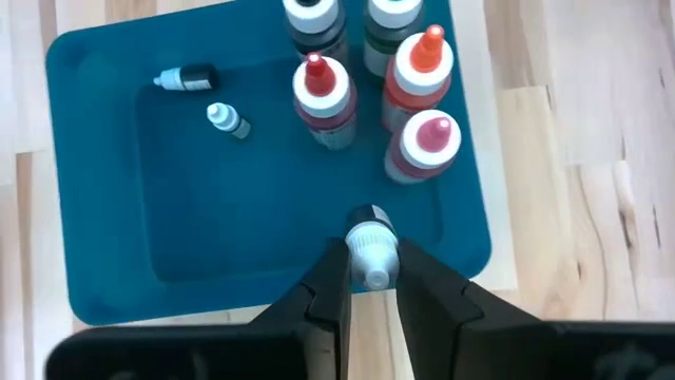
- If something moved straight from the lens to each object at the same pace, which trip, to the cap at (320, 75) or the tiny white-capped bottle at (226, 119), would be quicker?
- The cap
- Measured horizontally, which side edge of the photo is a shorter distance from the tiny white-capped bottle at (226, 119): right or left?
- Left
- Panning which way, right or left, would be a mistake if you want the blue tray at (203, 211) centred in the shot?
- Right
- If the picture stays fixed, which way must the frame move to put the tiny white-capped bottle at (226, 119) in the centre, right or left?
- Left
